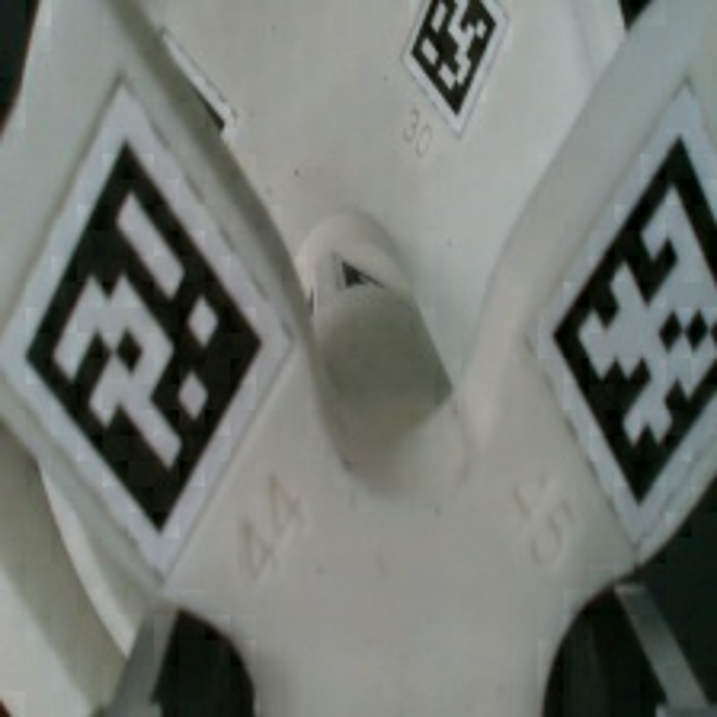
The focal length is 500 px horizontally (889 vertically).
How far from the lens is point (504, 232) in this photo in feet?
0.58

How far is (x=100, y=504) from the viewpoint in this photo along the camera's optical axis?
0.06m

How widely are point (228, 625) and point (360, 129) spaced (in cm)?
11.4

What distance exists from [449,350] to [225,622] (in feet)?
0.39

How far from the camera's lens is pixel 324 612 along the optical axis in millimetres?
72

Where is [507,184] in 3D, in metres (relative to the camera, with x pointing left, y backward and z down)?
(-0.049, -0.173, -0.032)

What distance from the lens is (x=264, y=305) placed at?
60 mm

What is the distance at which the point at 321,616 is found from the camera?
0.07 metres

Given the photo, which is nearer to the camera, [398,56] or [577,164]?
[577,164]

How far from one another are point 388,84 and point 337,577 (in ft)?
0.37

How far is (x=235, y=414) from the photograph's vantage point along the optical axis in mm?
62

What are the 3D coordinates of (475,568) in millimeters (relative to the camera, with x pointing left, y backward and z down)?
(-16, -72, 17)

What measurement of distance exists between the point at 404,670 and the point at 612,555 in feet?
0.10

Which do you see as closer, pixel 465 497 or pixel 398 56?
pixel 465 497

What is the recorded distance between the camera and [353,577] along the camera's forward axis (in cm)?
7.1

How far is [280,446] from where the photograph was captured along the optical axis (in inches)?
2.55

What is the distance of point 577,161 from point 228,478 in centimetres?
4.9

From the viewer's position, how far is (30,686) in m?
0.17

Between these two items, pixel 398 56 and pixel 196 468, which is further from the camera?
pixel 398 56

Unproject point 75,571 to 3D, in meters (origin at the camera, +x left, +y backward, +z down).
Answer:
(0.097, -0.170, 0.041)
